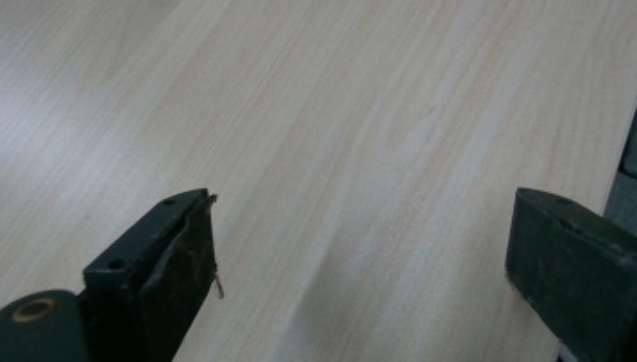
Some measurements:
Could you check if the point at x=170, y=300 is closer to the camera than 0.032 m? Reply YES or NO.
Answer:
NO
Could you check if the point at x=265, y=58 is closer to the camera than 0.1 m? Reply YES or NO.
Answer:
NO
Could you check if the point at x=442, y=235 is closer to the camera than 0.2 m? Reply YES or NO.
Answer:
YES
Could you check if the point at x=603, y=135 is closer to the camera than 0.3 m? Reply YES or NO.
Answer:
YES
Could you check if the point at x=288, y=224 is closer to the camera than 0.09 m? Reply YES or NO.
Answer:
NO
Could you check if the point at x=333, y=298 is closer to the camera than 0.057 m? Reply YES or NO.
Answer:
NO
